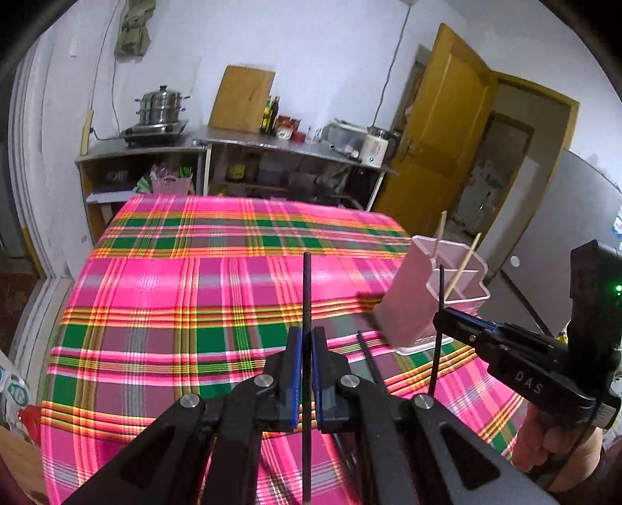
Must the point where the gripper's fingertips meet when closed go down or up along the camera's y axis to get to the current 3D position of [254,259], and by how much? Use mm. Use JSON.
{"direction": "up", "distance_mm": 56}

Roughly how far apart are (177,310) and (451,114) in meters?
1.917

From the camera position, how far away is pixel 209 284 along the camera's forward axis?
0.322 metres

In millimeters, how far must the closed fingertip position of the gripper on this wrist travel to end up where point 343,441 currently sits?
165

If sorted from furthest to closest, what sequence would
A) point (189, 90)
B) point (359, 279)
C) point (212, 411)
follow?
1. point (189, 90)
2. point (359, 279)
3. point (212, 411)

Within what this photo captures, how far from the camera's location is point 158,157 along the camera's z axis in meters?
0.949

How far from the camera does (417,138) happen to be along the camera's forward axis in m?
1.293

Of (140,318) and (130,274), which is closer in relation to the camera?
(140,318)

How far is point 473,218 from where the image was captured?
3.281 metres

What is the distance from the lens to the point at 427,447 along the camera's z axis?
46 millimetres

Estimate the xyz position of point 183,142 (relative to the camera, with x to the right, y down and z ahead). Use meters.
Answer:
(-0.604, -0.625, 0.918)

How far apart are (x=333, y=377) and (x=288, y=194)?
1545 millimetres

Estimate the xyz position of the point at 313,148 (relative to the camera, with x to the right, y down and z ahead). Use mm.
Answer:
(31, -711, 1250)

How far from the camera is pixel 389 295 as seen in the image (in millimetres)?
345

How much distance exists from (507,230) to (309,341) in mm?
3191

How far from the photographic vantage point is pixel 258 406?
0.070 m

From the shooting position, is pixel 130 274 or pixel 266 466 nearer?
pixel 266 466

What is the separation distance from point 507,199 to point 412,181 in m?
1.786

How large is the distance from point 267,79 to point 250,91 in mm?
129

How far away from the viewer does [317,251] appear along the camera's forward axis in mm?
452

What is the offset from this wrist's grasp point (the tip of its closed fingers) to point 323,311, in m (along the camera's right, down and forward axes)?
(0.022, 0.023, 0.211)

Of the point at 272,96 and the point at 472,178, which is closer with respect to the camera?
the point at 272,96

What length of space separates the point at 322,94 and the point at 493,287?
1581 mm

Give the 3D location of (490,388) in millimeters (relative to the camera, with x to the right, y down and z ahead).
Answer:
(318, 205, 290)

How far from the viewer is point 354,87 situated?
128.8 cm

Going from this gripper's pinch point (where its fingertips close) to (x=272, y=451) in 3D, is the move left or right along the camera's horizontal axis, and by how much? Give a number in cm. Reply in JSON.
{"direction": "left", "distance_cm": 3.5}

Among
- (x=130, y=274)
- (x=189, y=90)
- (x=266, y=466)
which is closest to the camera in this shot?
(x=266, y=466)
